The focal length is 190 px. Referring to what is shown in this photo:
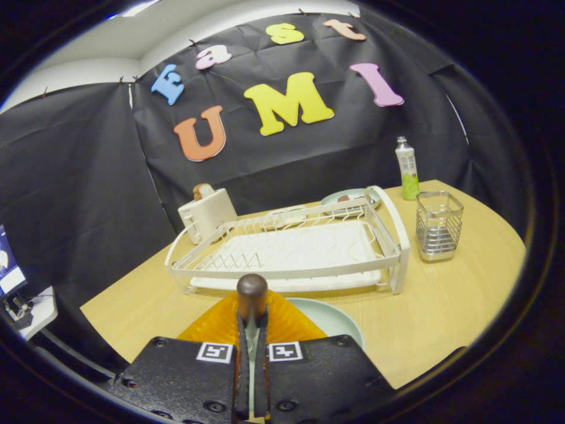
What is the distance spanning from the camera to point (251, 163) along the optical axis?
2.747 feet

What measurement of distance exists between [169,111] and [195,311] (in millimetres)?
1105

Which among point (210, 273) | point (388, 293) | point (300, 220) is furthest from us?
point (300, 220)

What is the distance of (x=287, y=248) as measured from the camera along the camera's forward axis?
401 millimetres

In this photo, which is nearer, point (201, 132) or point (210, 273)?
point (210, 273)

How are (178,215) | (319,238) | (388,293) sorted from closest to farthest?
(388,293)
(319,238)
(178,215)

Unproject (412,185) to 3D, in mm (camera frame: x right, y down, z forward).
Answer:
(389, -90, 452)

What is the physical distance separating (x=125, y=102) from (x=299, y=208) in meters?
1.251

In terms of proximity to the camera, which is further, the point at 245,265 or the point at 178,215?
the point at 178,215

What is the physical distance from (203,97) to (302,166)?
658mm

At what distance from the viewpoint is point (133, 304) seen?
30.2cm

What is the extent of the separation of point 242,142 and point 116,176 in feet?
2.238

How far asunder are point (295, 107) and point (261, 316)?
86.7 cm

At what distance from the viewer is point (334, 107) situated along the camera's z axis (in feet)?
2.252

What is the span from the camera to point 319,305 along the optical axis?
21.3 cm

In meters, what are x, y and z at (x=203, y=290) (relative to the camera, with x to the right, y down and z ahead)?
(-0.156, 0.186, 0.333)

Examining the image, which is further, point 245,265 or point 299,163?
point 299,163

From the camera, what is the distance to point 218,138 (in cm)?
81.6

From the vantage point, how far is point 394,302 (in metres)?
0.184

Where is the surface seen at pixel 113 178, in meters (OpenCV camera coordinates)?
(-0.829, -0.205, 0.652)

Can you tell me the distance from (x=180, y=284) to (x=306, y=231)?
12.41 inches

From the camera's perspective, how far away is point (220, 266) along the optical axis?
1.272 feet

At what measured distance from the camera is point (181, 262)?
1.063 feet
